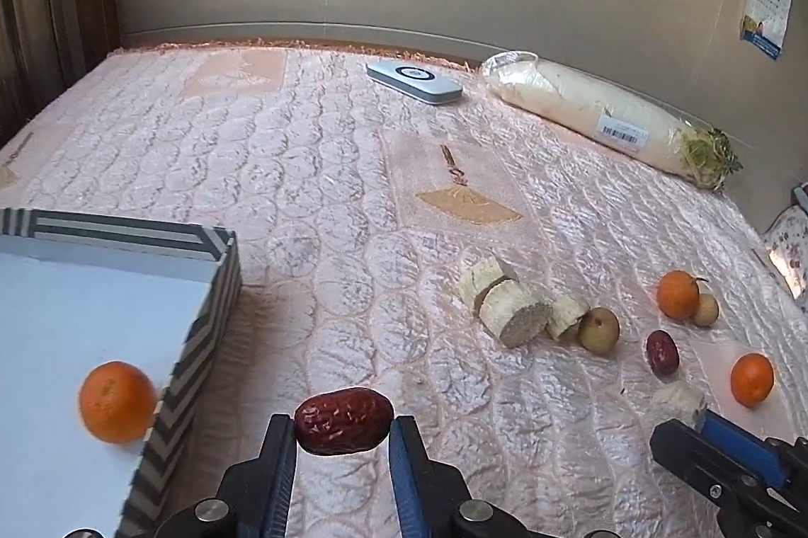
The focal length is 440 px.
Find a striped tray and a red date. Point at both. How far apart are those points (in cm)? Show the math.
Striped tray: pixel (194, 261), depth: about 20.4 cm
Red date: pixel (343, 421), depth: about 11.9 cm
Offset in the image plane: about 9.3 cm
Depth offset = 20.4 - 11.9 = 8.5 cm
Distance = sqrt(offset in the image plane^2 + depth offset^2) = sqrt(9.3^2 + 8.5^2) = 12.6 cm
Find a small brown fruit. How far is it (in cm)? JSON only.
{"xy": [599, 332], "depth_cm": 20.0}
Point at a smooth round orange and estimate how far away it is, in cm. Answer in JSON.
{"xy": [115, 396], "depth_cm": 14.4}
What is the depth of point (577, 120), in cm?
37.8
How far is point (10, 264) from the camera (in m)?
0.211
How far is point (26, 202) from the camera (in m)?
0.254
